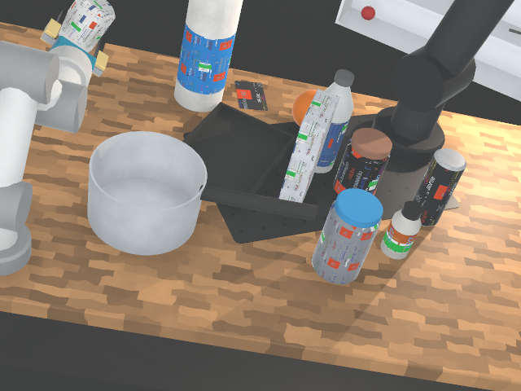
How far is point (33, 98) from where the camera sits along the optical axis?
3.243 feet

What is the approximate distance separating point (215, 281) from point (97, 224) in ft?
0.62

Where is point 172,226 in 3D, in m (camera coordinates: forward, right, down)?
(1.111, -0.125, 0.045)

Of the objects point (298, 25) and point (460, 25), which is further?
point (298, 25)

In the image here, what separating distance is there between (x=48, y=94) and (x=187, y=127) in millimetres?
391

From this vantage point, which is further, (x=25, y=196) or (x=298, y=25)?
(x=298, y=25)

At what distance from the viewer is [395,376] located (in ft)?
6.97

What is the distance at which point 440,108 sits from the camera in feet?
4.53

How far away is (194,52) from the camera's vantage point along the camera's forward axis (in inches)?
52.21

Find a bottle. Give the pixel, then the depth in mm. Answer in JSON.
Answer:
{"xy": [402, 230], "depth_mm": 1195}

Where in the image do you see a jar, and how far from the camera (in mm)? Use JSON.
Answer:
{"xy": [347, 235], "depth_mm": 1096}

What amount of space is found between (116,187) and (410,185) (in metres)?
0.52

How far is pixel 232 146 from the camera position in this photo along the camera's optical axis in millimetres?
1348

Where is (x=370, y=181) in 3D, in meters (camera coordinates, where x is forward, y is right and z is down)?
(1.265, 0.179, -0.023)

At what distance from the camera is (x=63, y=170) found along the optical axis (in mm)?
1226

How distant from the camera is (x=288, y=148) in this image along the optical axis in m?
1.37

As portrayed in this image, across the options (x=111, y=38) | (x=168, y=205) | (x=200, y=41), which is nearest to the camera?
(x=168, y=205)

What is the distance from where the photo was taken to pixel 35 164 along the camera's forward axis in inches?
48.15

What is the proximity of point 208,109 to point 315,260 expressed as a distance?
1.280ft
